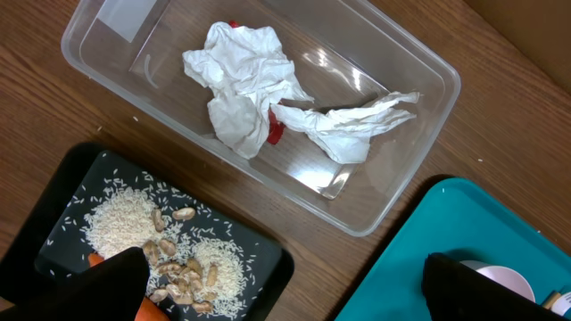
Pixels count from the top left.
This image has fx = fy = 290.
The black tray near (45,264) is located 37.3 centimetres from the end effector's fingertips.
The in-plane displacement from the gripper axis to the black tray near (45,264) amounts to 27.8 centimetres to the left and 17.9 centimetres down.
